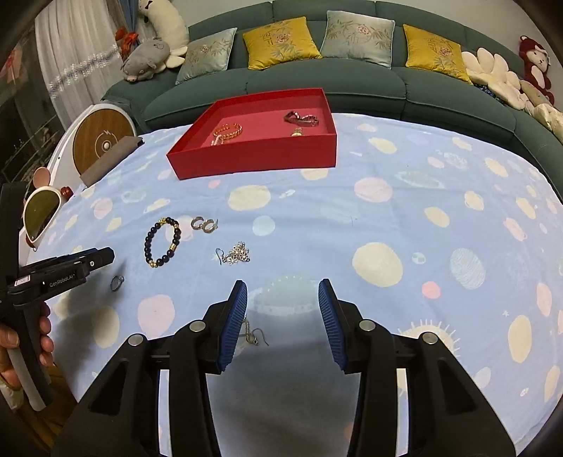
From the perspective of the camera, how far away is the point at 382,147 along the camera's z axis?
0.969ft

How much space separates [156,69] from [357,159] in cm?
148.5

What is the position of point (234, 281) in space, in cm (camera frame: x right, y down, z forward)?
(-4.3, 4.9, 19.0)

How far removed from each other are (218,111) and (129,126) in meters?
1.016

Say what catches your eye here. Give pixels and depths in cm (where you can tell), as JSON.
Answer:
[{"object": "silver hook earring", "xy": [251, 335], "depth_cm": 15.6}, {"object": "orange bead bracelet", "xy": [228, 132]}, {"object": "dark red bracelet", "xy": [301, 119]}, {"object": "red tray", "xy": [253, 160], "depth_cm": 27.6}, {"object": "green sofa", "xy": [352, 84], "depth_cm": 71.6}]

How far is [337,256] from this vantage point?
7.54 inches

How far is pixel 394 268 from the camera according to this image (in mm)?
173

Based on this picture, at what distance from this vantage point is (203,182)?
0.296 m

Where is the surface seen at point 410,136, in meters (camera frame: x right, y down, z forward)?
(0.230, -0.163, 0.312)

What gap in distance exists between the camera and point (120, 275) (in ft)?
0.685

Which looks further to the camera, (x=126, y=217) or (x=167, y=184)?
(x=167, y=184)

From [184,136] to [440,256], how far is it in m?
0.395

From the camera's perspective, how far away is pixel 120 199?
0.315m

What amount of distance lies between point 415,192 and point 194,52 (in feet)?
5.220

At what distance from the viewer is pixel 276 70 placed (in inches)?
33.09

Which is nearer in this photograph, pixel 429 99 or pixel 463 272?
pixel 463 272

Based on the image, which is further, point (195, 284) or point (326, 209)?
point (326, 209)

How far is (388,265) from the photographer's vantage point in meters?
0.177
